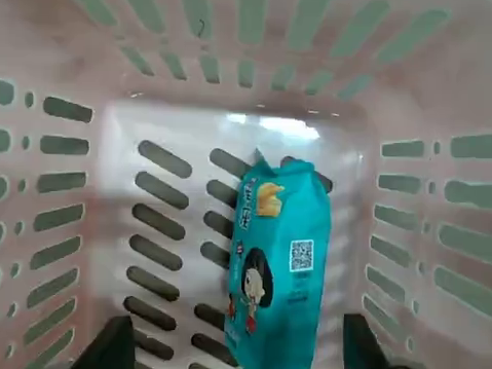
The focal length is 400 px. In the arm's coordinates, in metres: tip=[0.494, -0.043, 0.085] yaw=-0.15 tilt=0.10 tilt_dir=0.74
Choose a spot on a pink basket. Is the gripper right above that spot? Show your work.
Pink basket: at (468, 67)
Spot straight below the gripper: (241, 285)
Offset right in the picture ~ 0.072 m
Offset up in the picture ~ 0.091 m
Picture right, in the arm's axes = (cos(yaw), sin(yaw)) = (cos(-0.15), sin(-0.15)) = (0.989, -0.149)
Picture up, in the arm's axes = (-sin(yaw), cos(yaw)) = (0.149, 0.989)
Move = offset right * picture right + offset up * picture up = 0.072 * (0.989, -0.149) + 0.091 * (0.149, 0.989) = (0.085, 0.079) m
Target = tip + move = (0.494, -0.043) + (0.085, 0.079) = (0.579, 0.036) m
Length of the move = sqrt(0.085**2 + 0.079**2) = 0.116 m
Lined up (within 0.02 m)? 0.116 >= 0.02, so no
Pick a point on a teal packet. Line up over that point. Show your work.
Teal packet: at (277, 272)
Spot straight below the gripper: (241, 285)
Offset right in the picture ~ 0.017 m
Offset up in the picture ~ 0.011 m
Picture right, in the arm's axes = (cos(yaw), sin(yaw)) = (cos(-0.15), sin(-0.15)) = (0.989, -0.149)
Picture up, in the arm's axes = (-sin(yaw), cos(yaw)) = (0.149, 0.989)
Move = offset right * picture right + offset up * picture up = 0.017 * (0.989, -0.149) + 0.011 * (0.149, 0.989) = (0.018, 0.008) m
Target = tip + move = (0.494, -0.043) + (0.018, 0.008) = (0.512, -0.035) m
Length of the move = sqrt(0.018**2 + 0.008**2) = 0.01970 m
Already lined up (within 0.02 m)? 0.01970 < 0.02, so yes
